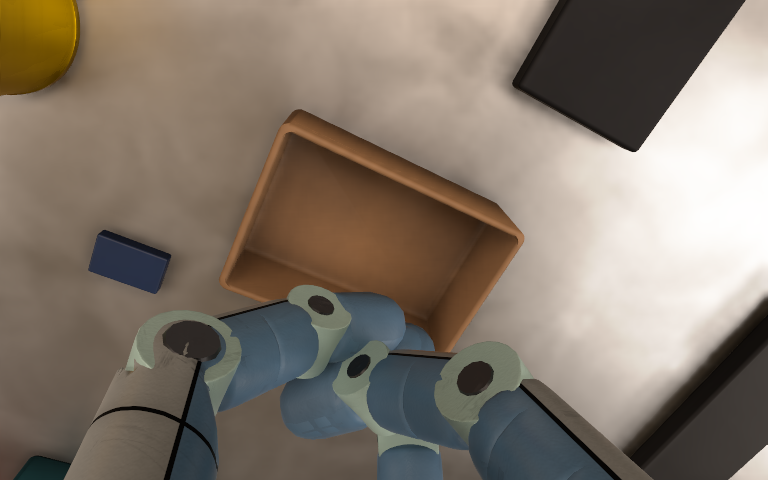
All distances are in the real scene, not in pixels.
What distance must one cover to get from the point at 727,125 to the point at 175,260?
25.2 centimetres

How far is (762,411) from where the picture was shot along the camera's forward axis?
252 millimetres

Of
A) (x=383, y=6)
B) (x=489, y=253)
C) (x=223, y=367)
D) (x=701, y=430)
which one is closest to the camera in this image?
(x=223, y=367)

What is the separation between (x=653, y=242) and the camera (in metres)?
0.216

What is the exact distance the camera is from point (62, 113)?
0.577ft

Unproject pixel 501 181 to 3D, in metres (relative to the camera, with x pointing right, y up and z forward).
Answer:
(0.052, 0.026, 0.199)

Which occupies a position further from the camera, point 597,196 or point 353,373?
point 597,196

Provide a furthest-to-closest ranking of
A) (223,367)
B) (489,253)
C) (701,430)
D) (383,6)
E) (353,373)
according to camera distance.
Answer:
(701,430), (489,253), (383,6), (353,373), (223,367)

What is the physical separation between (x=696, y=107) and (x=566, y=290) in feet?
0.321

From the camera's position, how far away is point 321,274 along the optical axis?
20.9 centimetres

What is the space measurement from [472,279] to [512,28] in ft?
0.334

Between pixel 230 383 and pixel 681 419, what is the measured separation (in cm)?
27.5

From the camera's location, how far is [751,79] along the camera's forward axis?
187 mm

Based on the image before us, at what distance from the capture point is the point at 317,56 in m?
0.173

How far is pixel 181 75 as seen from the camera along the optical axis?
17.3 cm

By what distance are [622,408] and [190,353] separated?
10.45 inches

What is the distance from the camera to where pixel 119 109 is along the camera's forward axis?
17.6 centimetres

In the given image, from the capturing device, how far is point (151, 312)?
0.706ft

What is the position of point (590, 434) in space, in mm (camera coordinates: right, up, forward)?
(29, -27, 63)

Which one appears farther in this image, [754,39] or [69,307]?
[69,307]

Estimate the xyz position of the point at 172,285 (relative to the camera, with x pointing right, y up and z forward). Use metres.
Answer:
(-0.099, -0.021, 0.210)

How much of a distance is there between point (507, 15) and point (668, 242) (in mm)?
134

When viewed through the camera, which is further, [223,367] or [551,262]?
[551,262]
